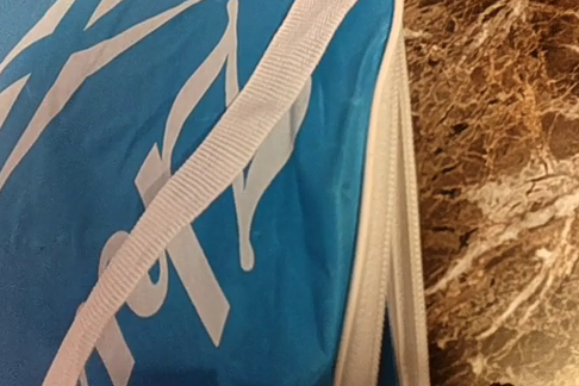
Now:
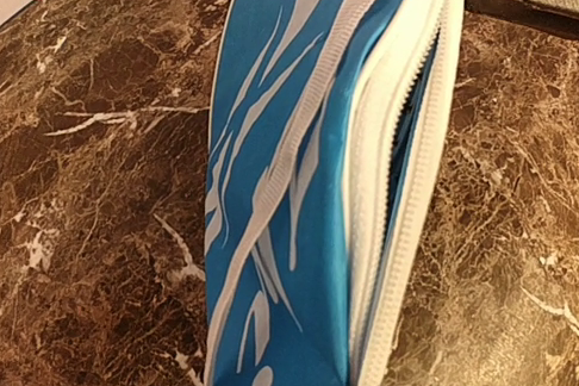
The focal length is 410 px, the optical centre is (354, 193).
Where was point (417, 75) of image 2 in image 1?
moved
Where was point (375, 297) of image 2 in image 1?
moved
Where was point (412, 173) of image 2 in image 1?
moved
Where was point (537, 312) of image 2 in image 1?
out of view
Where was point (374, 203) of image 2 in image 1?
moved
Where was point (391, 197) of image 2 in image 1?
moved
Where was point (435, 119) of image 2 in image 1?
moved
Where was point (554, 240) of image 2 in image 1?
out of view
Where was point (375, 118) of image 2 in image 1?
moved
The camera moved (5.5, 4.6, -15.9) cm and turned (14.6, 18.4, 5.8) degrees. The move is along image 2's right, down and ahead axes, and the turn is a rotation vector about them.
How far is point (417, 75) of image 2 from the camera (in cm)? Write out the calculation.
In image 1: it moved, so can't triangulate
Depth ~ 9.2 cm
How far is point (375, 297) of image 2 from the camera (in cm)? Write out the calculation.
In image 1: it moved, so can't triangulate
Depth ~ 9.1 cm
